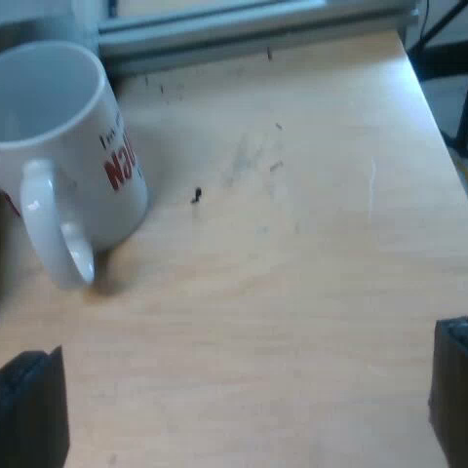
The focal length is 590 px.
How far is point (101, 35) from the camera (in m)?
0.449
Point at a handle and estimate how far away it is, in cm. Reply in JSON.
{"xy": [63, 249], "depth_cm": 29.7}
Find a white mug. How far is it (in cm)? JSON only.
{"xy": [35, 112], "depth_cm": 36.2}
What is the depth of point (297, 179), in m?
0.385
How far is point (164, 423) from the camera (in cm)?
29.9
